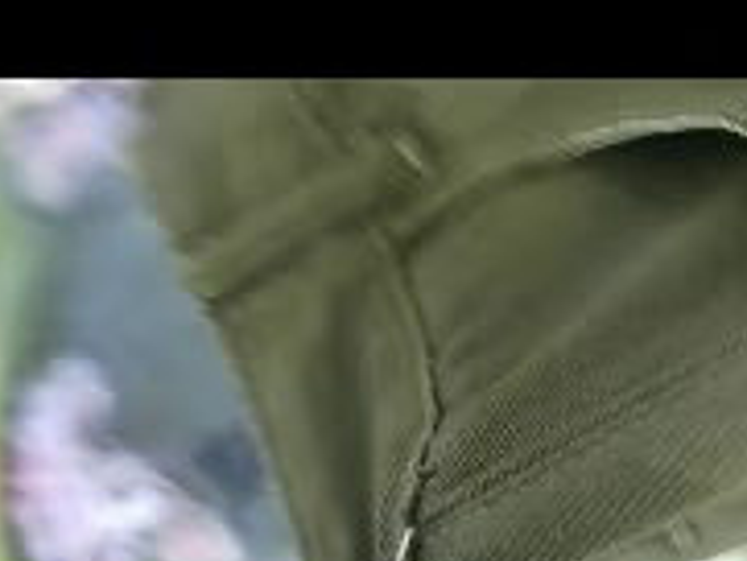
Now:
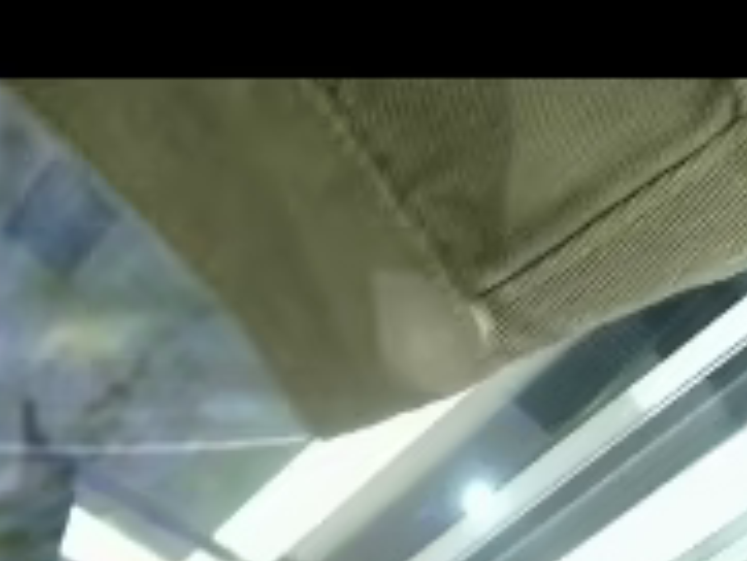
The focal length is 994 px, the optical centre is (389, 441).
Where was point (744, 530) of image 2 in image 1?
out of view
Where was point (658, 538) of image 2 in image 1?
out of view
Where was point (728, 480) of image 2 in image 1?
out of view
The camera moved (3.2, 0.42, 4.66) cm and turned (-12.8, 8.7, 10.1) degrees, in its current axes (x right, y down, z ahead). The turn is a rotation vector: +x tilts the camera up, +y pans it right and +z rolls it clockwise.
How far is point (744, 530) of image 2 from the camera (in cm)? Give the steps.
Match in image 1: out of view, so can't triangulate
Estimated depth ≈ 30.0 cm
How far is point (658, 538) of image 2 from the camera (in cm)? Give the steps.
Match in image 1: out of view, so can't triangulate
Estimated depth ≈ 30.5 cm
